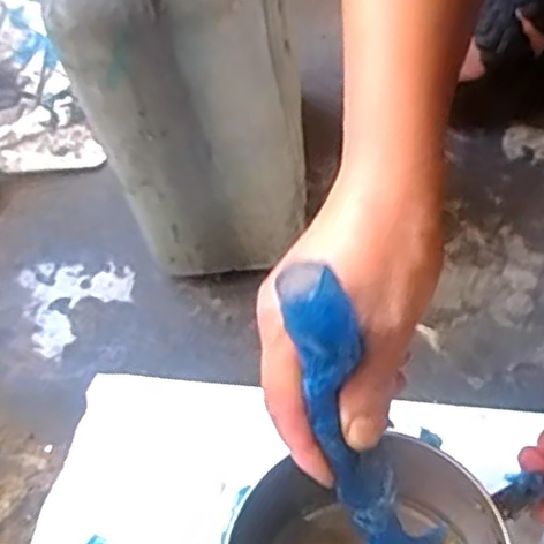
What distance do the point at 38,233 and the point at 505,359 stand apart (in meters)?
0.366

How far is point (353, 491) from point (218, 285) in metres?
0.273

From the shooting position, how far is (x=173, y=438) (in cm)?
50.5

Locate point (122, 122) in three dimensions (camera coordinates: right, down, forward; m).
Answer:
(-0.081, -0.082, 0.444)

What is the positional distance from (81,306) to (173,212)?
0.125 m

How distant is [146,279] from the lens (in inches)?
23.14

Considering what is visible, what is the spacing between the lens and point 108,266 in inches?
23.60

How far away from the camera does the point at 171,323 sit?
568mm

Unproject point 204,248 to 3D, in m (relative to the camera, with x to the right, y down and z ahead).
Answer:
(-0.044, -0.015, 0.532)

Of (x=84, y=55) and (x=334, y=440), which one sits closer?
(x=334, y=440)

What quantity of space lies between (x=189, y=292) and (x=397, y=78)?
307 millimetres

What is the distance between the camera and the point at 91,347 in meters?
0.561

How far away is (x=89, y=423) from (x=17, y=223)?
197mm

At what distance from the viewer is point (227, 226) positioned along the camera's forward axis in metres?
0.511

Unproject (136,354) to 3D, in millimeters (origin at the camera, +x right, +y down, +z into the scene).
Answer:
(-94, 59, 556)

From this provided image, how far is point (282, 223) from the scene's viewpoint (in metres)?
0.528

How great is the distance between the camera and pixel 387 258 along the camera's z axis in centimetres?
30.1

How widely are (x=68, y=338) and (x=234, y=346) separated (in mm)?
119

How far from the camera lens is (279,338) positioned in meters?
0.308
